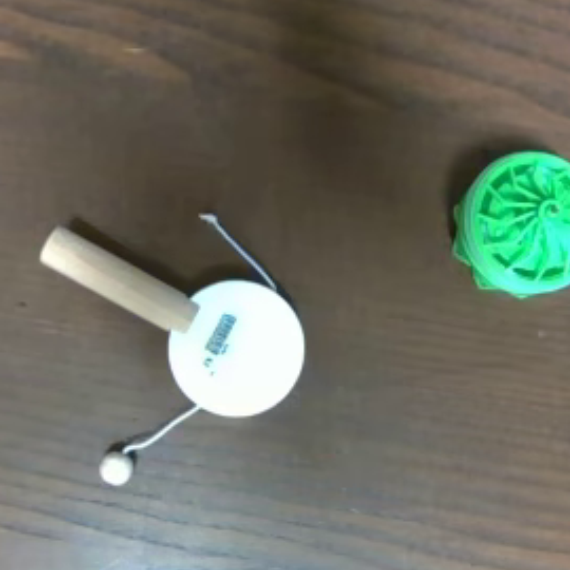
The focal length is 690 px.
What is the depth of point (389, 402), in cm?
26.6
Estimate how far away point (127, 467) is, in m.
0.254
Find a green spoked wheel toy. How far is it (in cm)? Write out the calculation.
Position in the image: (528, 214)
Opposite edges: (528, 153), (528, 296)
Size in the image = 296 - 153 = 143 px
Actual size ≈ 5.2 cm
Depth = focal length * actual size / size in the image = 690 * 5.2 / 143 = 25.1 cm
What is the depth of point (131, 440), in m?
0.259
